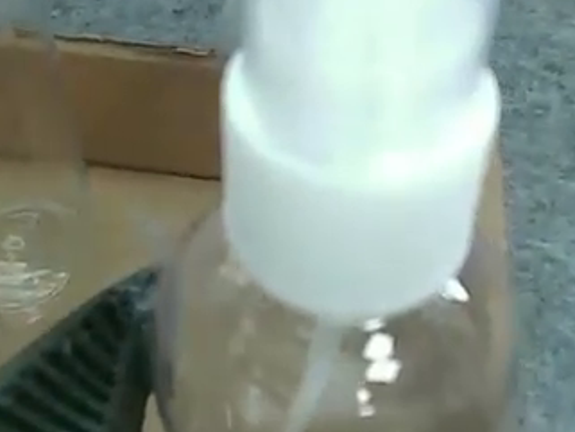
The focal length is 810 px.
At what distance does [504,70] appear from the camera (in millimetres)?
246

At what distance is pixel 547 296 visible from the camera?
199 millimetres

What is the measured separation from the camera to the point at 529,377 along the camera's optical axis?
0.610ft

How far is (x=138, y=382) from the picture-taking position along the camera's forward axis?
0.107 metres

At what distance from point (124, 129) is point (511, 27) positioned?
0.132 metres

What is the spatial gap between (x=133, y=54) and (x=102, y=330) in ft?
0.328

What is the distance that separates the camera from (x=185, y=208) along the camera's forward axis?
0.681 feet

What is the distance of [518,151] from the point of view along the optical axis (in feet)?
0.744

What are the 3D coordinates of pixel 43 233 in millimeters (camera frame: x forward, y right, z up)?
(201, -61, -4)

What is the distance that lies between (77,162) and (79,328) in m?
0.113

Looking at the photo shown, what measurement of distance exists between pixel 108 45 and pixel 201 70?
2.5cm

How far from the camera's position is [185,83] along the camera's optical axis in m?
0.190

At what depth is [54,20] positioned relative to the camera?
25.6 cm

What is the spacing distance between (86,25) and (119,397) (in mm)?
180

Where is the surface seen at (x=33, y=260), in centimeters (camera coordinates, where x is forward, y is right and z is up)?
(19.6, -6.2, -1.1)

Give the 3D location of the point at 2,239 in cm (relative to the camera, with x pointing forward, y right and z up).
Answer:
(19.8, -7.0, -0.6)

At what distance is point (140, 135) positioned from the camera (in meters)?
0.204

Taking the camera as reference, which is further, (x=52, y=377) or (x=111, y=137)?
(x=111, y=137)
